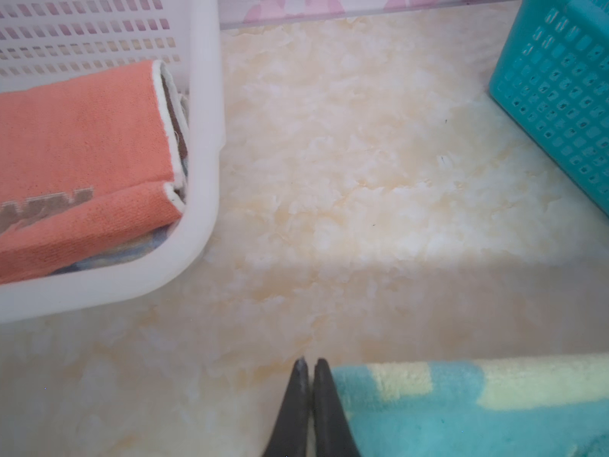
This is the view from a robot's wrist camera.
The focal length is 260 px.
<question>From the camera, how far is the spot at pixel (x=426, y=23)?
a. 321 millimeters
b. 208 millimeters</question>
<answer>a</answer>
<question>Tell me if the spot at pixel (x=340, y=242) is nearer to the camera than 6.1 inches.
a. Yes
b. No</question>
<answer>b</answer>
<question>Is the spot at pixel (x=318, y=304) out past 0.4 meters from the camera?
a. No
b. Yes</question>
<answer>a</answer>
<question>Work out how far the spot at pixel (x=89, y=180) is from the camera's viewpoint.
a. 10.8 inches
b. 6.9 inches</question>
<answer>b</answer>
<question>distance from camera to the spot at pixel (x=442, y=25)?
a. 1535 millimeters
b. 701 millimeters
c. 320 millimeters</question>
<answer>c</answer>
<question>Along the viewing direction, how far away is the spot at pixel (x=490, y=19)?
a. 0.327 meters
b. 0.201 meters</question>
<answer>a</answer>
